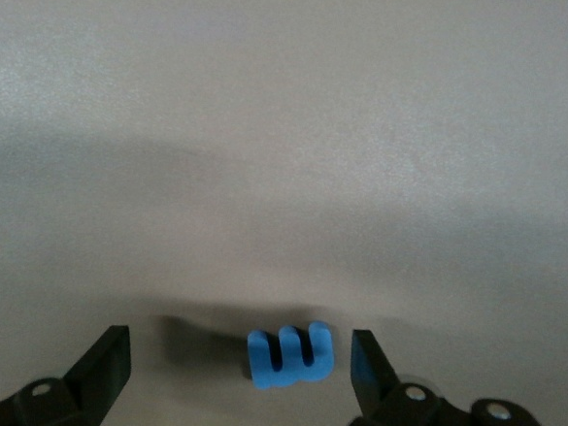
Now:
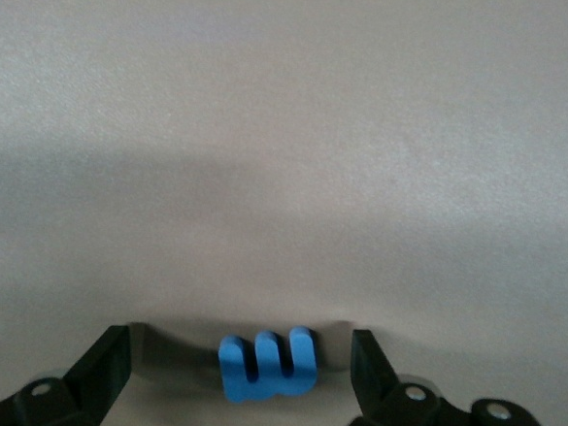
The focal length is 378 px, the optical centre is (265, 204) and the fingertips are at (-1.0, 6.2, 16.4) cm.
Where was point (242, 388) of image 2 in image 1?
[267, 376]
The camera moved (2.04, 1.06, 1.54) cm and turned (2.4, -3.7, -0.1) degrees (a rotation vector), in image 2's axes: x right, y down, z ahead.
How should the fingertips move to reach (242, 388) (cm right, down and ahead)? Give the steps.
Match in image 1: (267, 376)
Lens distortion: small
Without the rotation = (267, 376) rotated by (-2.4, 3.7, 0.1) degrees = (291, 396)
Disparity in x = 291 - 242 = 49 px
Pixels from centre = 291 - 265 = 26 px
Depth = (focal length * move right - pixels from centre * move ahead) / disparity = (378 * 2.04 - 26 * 1.54) / 49 = (771.12 - 40.04) / 49 = 731.08 / 49 = 14.9 cm
Right of the camera = (x - centre x) * depth / focal length = (242 - 265) * 14.9 / 378 = -0.9 cm
Down from the camera = (y - centre y) * depth / focal length = (388 - 204) * 14.9 / 378 = 7.3 cm
From the fingertips = (right, down, depth) - fingertips = (-0.9, 7.3, 14.9) - (-1.0, 6.2, 16.4) = (0.1, 1.1, -1.5) cm
Is that point where the fingertips would close? yes
